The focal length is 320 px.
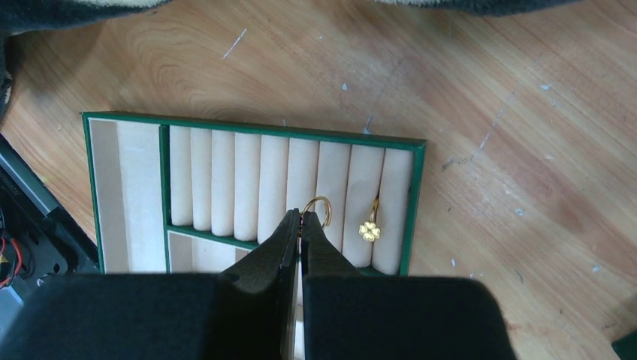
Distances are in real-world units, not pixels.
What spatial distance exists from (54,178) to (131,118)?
0.461 feet

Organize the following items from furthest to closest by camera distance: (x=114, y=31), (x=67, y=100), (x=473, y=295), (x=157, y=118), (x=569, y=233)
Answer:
(x=67, y=100) > (x=114, y=31) > (x=157, y=118) > (x=569, y=233) > (x=473, y=295)

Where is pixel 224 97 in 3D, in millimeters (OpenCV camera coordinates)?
(-55, -49, 196)

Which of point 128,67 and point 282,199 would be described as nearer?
point 282,199

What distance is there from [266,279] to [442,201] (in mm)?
117

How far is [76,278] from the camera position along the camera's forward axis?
3.4cm

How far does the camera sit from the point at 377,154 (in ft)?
0.500

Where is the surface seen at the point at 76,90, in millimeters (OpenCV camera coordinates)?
(-181, -67, 242)

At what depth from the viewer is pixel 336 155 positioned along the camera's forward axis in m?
0.159

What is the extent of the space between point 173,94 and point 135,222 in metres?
0.102

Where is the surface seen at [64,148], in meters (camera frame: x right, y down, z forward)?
(-0.205, -0.024, 0.261)

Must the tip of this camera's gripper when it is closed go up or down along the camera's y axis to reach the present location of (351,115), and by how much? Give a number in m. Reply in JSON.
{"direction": "up", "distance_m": 0.053}

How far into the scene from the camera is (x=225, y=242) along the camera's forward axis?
0.188 m

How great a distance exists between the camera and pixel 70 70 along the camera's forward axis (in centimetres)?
24.0

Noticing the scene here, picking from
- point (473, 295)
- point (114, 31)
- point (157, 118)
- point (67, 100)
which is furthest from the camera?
point (67, 100)

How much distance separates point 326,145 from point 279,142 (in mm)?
26

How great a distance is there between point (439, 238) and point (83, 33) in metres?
0.273

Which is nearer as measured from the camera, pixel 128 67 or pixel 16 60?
pixel 128 67

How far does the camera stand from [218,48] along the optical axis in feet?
0.626

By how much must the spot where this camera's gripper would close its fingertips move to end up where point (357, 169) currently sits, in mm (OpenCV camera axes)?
(26, -24, 8)

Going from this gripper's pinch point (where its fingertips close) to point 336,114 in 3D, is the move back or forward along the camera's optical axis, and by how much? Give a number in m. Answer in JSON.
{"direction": "forward", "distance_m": 0.024}

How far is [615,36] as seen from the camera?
12.6cm

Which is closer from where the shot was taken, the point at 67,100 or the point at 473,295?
the point at 473,295

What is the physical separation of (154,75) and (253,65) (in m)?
0.076

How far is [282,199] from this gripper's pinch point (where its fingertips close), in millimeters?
29

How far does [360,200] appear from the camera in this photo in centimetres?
15.9

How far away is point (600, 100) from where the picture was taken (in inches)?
5.17
